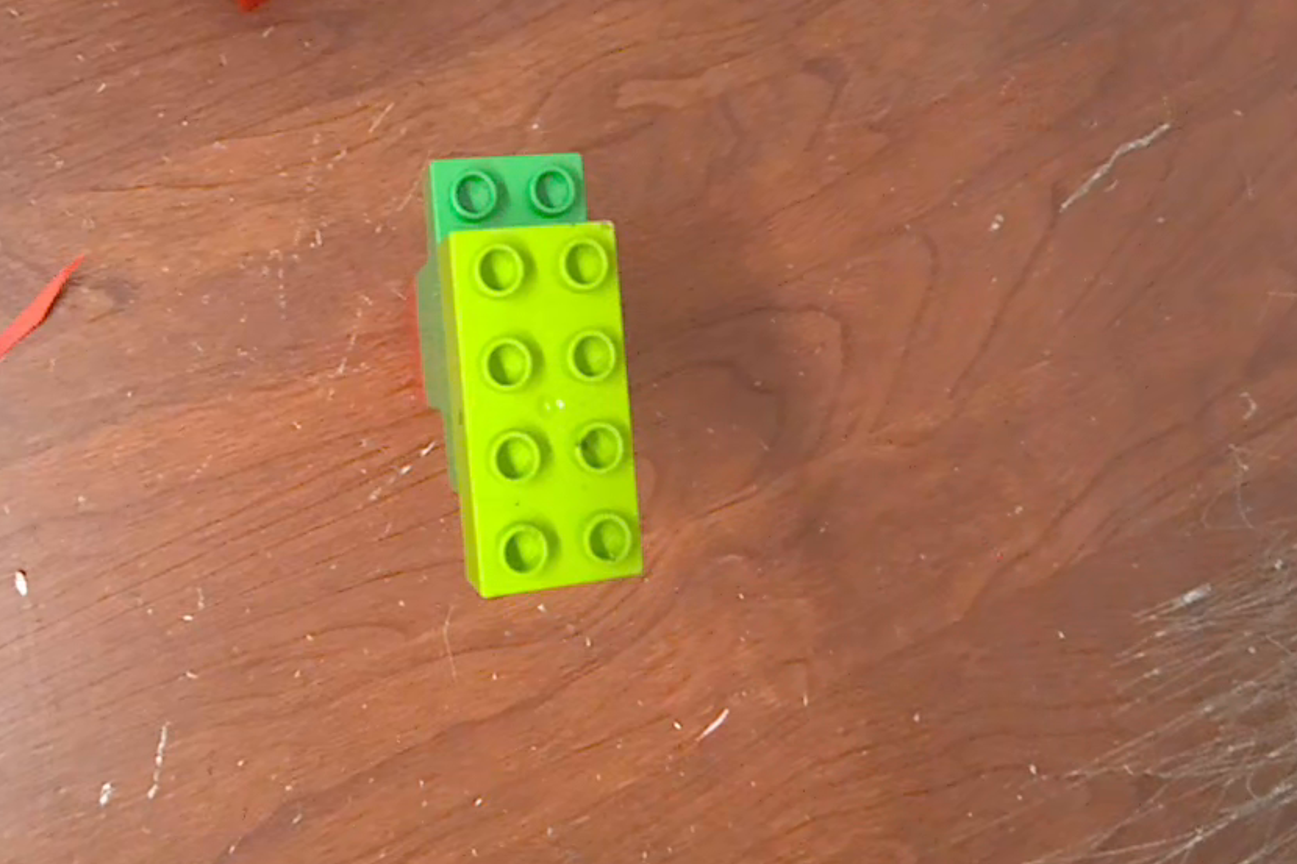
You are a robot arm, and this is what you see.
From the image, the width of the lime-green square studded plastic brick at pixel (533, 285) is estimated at 3.4cm.
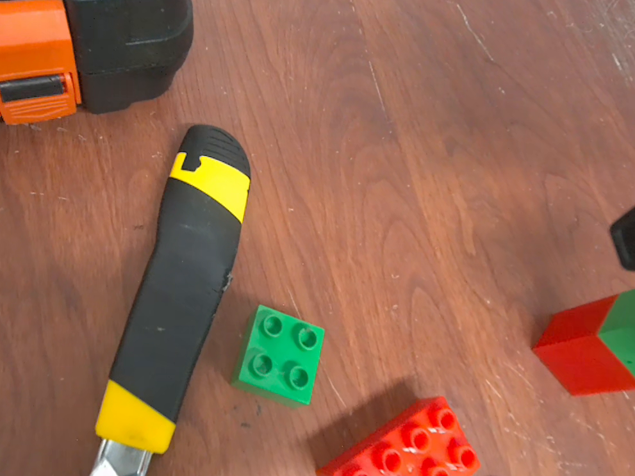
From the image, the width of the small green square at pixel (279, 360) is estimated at 3.3cm.
